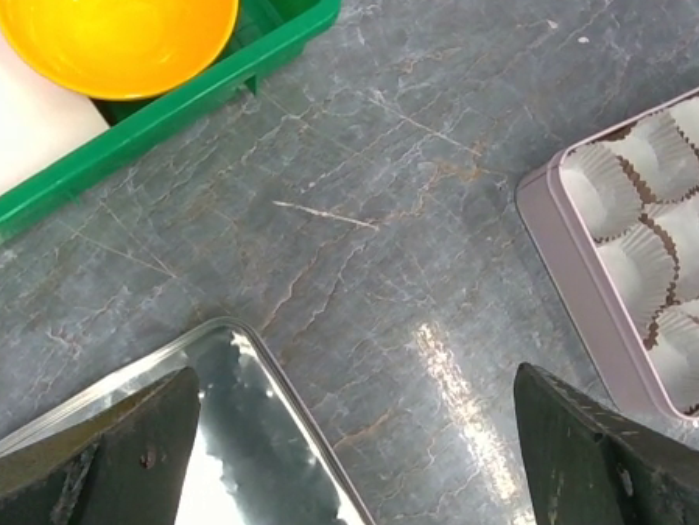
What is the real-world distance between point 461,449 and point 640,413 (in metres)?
0.118

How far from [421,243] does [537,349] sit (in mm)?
105

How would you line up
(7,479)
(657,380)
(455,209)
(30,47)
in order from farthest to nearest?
(455,209), (657,380), (30,47), (7,479)

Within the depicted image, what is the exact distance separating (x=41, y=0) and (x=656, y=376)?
0.402m

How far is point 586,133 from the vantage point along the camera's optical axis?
17.04 inches

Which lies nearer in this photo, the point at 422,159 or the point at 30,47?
the point at 30,47

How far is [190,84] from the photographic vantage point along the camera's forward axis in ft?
1.064

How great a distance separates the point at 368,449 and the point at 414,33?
0.276 meters

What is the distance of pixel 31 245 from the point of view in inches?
14.00

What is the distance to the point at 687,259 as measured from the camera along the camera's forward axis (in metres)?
0.396

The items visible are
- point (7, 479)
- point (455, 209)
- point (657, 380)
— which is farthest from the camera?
point (455, 209)

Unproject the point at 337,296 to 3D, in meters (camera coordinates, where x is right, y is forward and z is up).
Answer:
(-0.008, 0.381, -0.022)

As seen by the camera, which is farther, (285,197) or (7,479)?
(285,197)

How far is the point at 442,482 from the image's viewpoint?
14.68 inches

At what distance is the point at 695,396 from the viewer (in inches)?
14.85

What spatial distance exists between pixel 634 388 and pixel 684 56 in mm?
258

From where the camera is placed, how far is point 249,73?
1.111 feet

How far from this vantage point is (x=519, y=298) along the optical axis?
402 mm

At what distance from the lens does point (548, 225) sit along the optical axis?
0.386 metres

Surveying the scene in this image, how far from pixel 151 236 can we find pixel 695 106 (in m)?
0.367

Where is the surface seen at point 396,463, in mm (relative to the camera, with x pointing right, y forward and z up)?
(29, 370, -124)

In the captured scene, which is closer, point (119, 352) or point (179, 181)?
point (119, 352)

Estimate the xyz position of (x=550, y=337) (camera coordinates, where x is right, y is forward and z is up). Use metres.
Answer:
(0.134, 0.401, -0.050)
